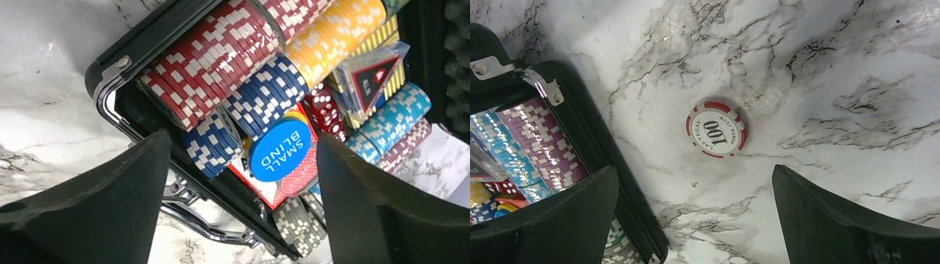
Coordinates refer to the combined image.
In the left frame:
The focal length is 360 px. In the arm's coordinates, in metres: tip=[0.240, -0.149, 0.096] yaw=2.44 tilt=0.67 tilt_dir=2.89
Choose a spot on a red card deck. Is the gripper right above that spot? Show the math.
Red card deck: pixel (279, 192)
Where the gripper would land: (201, 100)
Error right in the image ≈ 0.069 m
Error up in the image ≈ -0.131 m
Image right, in the arm's axes = (cos(yaw), sin(yaw)) = (cos(2.44), sin(2.44)) = (-0.764, 0.645)
Image up, in the arm's axes = (-sin(yaw), cos(yaw)) = (-0.645, -0.764)
Move = error right × image right + error up × image up = 0.069 × (-0.764, 0.645) + (-0.131) × (-0.645, -0.764) = (0.032, 0.145) m
New position = tip + move = (0.240, -0.149) + (0.032, 0.145) = (0.272, -0.004) m
Distance to move = √(0.032² + 0.145²) = 0.148 m
Lined up (within 0.02 m)? 0.148 ≥ 0.02, so no
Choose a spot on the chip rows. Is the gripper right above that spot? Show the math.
Chip rows: pixel (270, 22)
Where the gripper would land: (201, 100)
Error right in the image ≈ 0.042 m
Error up in the image ≈ 0.029 m
Image right, in the arm's axes = (cos(yaw), sin(yaw)) = (cos(2.44), sin(2.44)) = (-0.764, 0.645)
Image up, in the arm's axes = (-sin(yaw), cos(yaw)) = (-0.645, -0.764)
Move = error right × image right + error up × image up = 0.042 × (-0.764, 0.645) + 0.029 × (-0.645, -0.764) = (-0.051, 0.005) m
New position = tip + move = (0.240, -0.149) + (-0.051, 0.005) = (0.189, -0.144) m
Distance to move = √((-0.051)² + 0.005²) = 0.051 m
Lined up (within 0.02 m)? 0.051 ≥ 0.02, so no
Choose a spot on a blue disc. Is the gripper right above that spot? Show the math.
Blue disc: pixel (282, 152)
Where the gripper would land: (201, 100)
Error right in the image ≈ 0.059 m
Error up in the image ≈ -0.071 m
Image right, in the arm's axes = (cos(yaw), sin(yaw)) = (cos(2.44), sin(2.44)) = (-0.764, 0.645)
Image up, in the arm's axes = (-sin(yaw), cos(yaw)) = (-0.645, -0.764)
Move = error right × image right + error up × image up = 0.059 × (-0.764, 0.645) + (-0.071) × (-0.645, -0.764) = (0.001, 0.092) m
New position = tip + move = (0.240, -0.149) + (0.001, 0.092) = (0.241, -0.057) m
Distance to move = √(0.001² + 0.092²) = 0.092 m
Lined up (within 0.02 m)? 0.092 ≥ 0.02, so no
